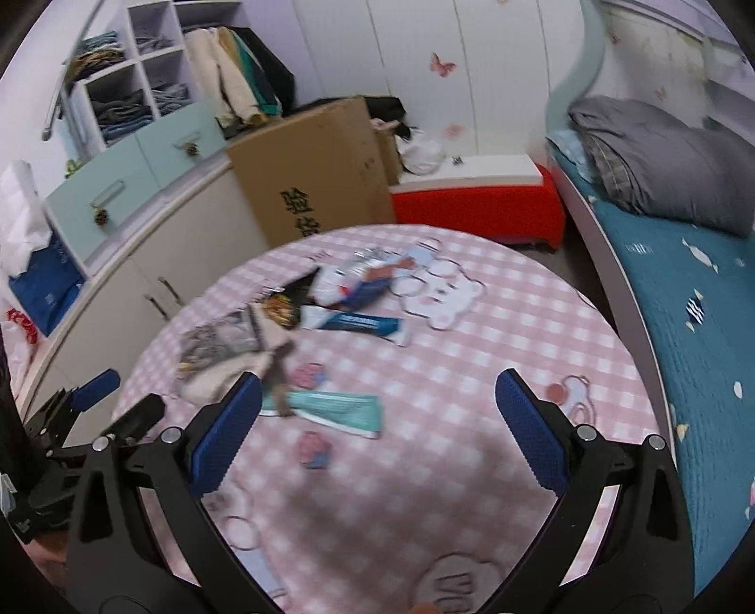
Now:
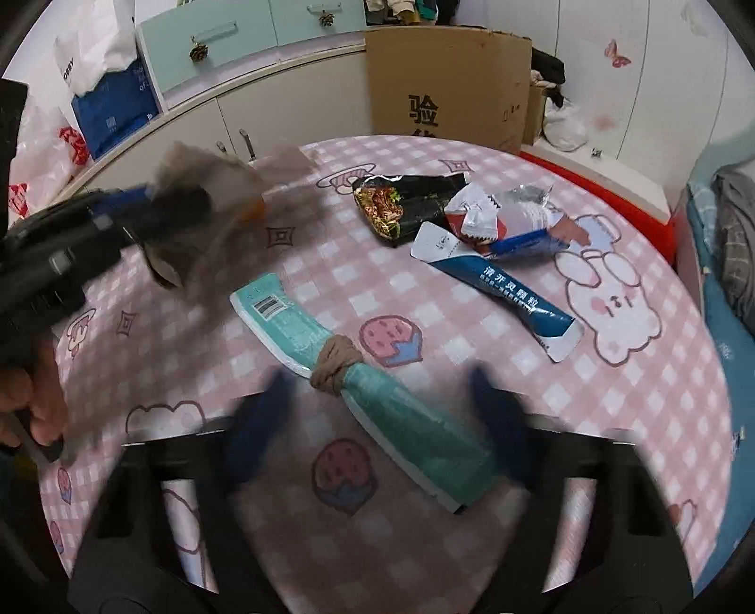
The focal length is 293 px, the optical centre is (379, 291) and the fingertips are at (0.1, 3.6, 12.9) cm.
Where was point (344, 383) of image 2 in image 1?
[292, 405]
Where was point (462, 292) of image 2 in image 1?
[337, 334]
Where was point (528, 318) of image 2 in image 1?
[376, 331]
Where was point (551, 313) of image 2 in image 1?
[382, 323]
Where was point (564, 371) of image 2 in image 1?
[410, 348]
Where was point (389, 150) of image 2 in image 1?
[274, 264]
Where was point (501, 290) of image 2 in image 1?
[356, 325]
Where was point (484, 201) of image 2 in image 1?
[333, 277]
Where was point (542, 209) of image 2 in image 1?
[367, 264]
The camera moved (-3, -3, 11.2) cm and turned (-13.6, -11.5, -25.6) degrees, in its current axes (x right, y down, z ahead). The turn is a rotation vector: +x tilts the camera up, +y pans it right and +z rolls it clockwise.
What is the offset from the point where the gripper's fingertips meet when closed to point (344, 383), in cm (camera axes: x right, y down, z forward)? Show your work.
Match in image 1: (292, 405)
Lens distortion: small
With the camera's turn undone = (292, 405) rotated by (13.6, 11.5, 25.6) degrees = (332, 298)
Disparity in y = 298 - 383 = -85 px
Pixels from centre = 298 - 291 = 7 px
Depth = (focal length * move down - pixels from centre * move ahead) / disparity = (293 * (-3) - 7 * 11.2) / (-85) = (-879 - 78.4) / (-85) = -957.4 / (-85) = 11.3 cm
Right of the camera: about -1.4 cm
Down from the camera: about 3.7 cm
Offset = (right, down, depth) - fingertips = (-1.4, 3.7, 11.3) - (0.1, 3.6, 12.9) = (-1.5, 0.1, -1.6) cm
Between the fingers? yes
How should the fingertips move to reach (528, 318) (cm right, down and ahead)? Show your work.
Match in image 1: (376, 331)
Lens distortion: too large to triangulate
Estimated depth: about 12.8 cm
Right of the camera: about 7.2 cm
Down from the camera: about 1.3 cm
Offset = (right, down, depth) - fingertips = (7.2, 1.3, 12.8) - (0.1, 3.6, 12.9) = (7.1, -2.3, -0.1) cm
Between the fingers? no
